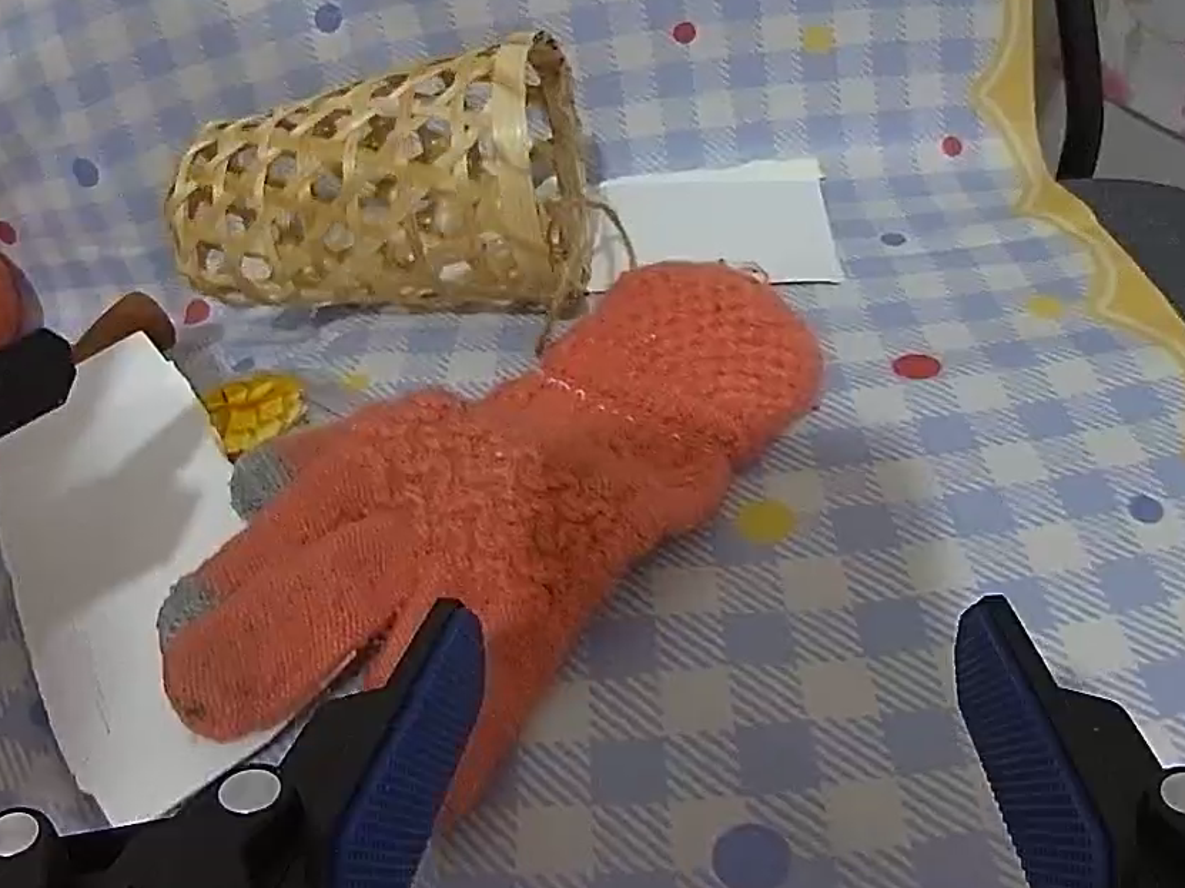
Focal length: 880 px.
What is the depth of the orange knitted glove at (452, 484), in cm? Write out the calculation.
True span ≈ 6.9 cm
Edges: (363, 409), (599, 607)
Span in the image = √((599 - 363)² + (607 - 409)²) = 308 px
Distance = focal length × true span / span in the image = 880 × 6.9 / 308 = 19.7 cm
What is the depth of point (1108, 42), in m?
0.509
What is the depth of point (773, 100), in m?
0.358
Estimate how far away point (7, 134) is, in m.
0.286
